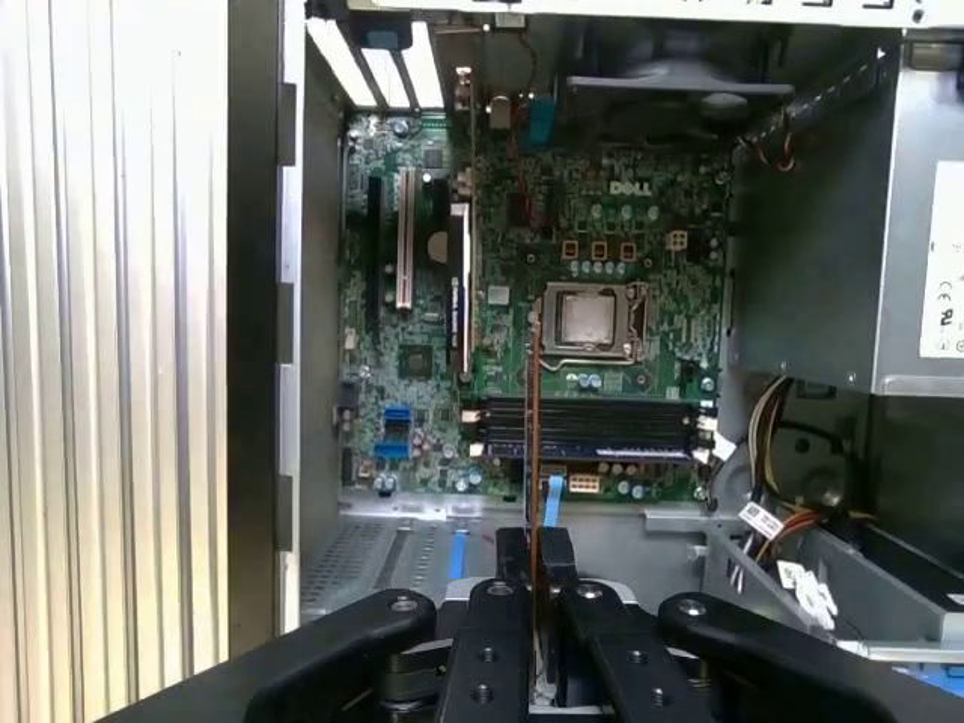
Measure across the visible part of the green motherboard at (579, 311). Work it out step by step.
Physical span ≈ 24.4 cm
Opposite edges: (342, 301), (721, 318)
Span in the image = √((721 − 342)² + (318 − 301)²) = 379 px
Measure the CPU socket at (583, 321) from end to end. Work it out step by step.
Physical span ≈ 5.4 cm
Opposite edges: (544, 321), (630, 321)
Span in the image = 630 − 544 = 86 px
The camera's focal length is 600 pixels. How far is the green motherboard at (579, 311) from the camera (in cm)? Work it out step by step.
Distance = focal length × physical span ÷ span in the image = 600 × 24.4 ÷ 379 = 38.6 cm
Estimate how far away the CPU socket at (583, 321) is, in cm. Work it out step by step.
Distance = focal length × physical span ÷ span in the image = 600 × 5.4 ÷ 86 = 37.7 cm
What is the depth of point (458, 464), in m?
0.392
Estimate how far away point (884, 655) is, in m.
0.245
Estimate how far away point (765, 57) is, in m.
0.238
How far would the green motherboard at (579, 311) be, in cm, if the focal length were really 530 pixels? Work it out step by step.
Distance = focal length × physical span ÷ span in the image = 530 × 24.4 ÷ 379 = 34.1 cm
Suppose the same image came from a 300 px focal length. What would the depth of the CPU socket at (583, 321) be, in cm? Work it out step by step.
Distance = focal length × physical span ÷ span in the image = 300 × 5.4 ÷ 86 = 18.8 cm
